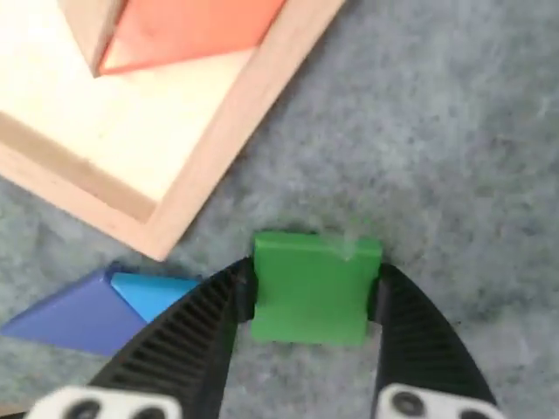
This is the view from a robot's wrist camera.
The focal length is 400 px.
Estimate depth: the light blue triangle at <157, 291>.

The camera sees the light blue triangle at <157, 291> at a depth of 0.12 meters.

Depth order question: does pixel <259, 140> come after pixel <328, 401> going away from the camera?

no

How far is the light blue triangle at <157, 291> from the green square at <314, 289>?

The direct distance between the light blue triangle at <157, 291> and the green square at <314, 289> works out to 0.05 meters.

